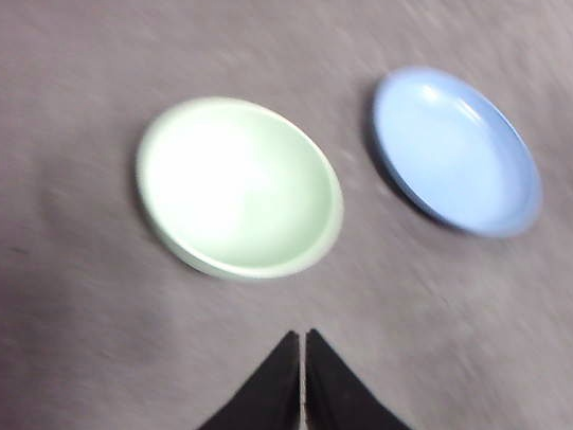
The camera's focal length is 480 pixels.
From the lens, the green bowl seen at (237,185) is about 38 centimetres away.
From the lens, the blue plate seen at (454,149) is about 52 centimetres away.
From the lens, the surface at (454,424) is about 36 centimetres away.
